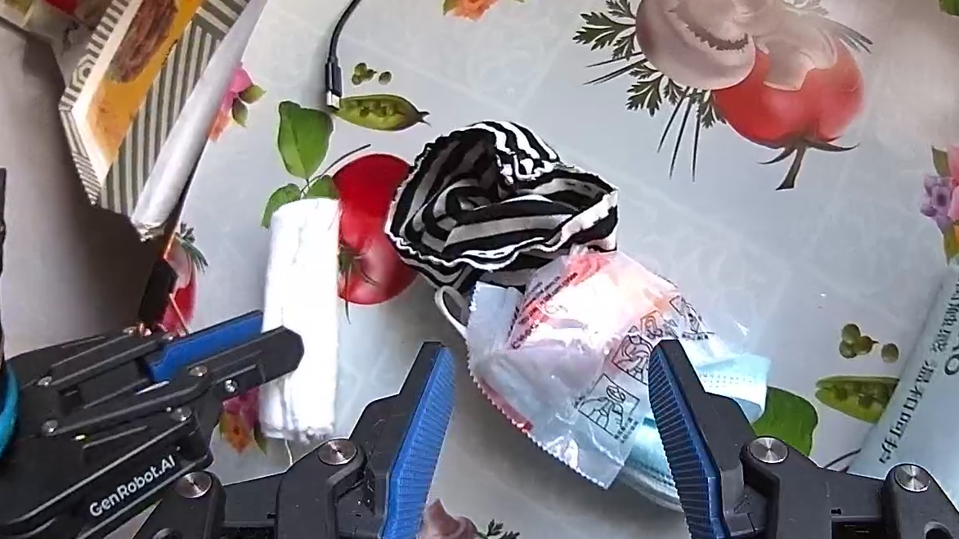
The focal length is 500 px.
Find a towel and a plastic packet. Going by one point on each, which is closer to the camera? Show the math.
Towel: pixel (296, 408), depth ≈ 18.1 cm
Plastic packet: pixel (559, 356), depth ≈ 13.0 cm
Compare the depths: 13.0 < 18.1
Closer to the camera: plastic packet
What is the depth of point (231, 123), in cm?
24.6
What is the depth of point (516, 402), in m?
0.14
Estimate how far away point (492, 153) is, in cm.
16.4
